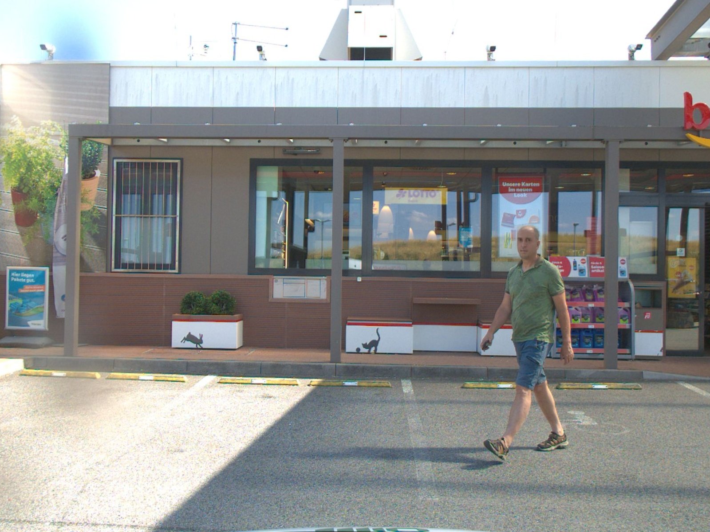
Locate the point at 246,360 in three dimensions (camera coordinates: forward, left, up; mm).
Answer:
(9636, 1460, -1216)

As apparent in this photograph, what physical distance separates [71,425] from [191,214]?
5330 millimetres

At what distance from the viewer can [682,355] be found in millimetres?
11013

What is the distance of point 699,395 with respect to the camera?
327 inches

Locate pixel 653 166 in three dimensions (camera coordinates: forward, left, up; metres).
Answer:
(11.22, -4.61, 1.48)

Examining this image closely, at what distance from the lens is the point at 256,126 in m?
11.3

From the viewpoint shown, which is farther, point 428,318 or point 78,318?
point 428,318

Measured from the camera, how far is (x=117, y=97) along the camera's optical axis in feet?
37.4

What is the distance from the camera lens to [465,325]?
11.1 metres

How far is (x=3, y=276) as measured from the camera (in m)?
11.3

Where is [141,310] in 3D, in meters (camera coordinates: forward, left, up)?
(11.31, 3.40, -0.68)

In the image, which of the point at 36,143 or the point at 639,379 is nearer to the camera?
the point at 639,379

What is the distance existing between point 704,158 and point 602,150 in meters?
1.53

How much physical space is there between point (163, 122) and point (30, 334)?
12.7 feet

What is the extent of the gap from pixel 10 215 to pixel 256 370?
509 centimetres

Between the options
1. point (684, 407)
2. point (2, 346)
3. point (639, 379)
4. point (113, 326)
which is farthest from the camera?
point (113, 326)

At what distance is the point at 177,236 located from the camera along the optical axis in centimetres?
1128

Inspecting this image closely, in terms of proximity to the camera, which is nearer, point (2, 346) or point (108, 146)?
point (2, 346)

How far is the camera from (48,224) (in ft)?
37.3

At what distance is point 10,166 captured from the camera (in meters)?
11.4

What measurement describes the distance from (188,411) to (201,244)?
15.1 feet

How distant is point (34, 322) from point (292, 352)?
401 cm

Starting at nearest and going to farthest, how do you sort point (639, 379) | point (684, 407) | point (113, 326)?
1. point (684, 407)
2. point (639, 379)
3. point (113, 326)
